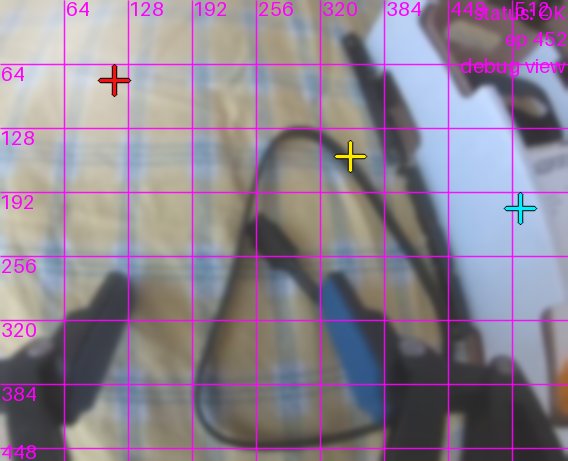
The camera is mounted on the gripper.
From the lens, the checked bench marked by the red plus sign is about 14 centimeters away.
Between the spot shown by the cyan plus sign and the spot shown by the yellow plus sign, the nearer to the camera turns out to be the spot shown by the cyan plus sign.
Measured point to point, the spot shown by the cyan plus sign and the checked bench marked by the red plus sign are 19 centimeters apart.
